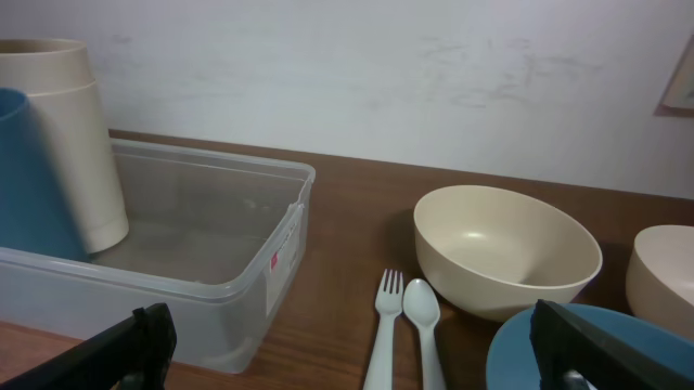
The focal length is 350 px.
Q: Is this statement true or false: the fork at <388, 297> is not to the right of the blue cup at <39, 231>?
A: False.
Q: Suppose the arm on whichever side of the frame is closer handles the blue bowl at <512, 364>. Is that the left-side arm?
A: No.
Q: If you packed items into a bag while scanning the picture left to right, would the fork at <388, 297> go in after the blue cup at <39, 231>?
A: Yes.
